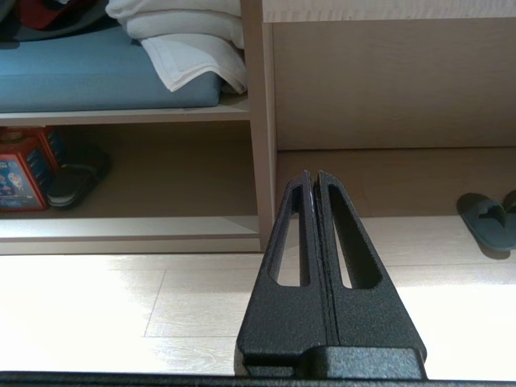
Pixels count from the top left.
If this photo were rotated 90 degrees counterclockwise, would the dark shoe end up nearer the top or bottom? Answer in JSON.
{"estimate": "top"}
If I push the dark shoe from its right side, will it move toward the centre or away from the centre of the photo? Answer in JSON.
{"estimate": "toward the centre"}
